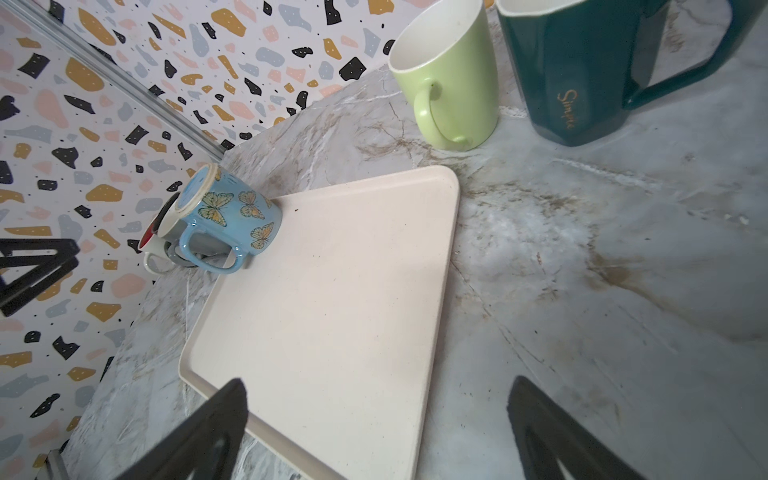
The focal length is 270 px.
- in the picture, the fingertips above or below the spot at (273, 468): above
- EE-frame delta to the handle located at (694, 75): 166mm to the right, 96mm up, 102mm forward
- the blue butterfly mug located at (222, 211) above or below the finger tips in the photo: above
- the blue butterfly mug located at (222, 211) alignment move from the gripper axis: 208mm to the left, 40mm down
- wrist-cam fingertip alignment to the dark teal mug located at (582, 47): 109mm to the right, 109mm up
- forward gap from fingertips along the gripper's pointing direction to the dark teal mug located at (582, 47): 112mm
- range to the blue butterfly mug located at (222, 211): 354mm
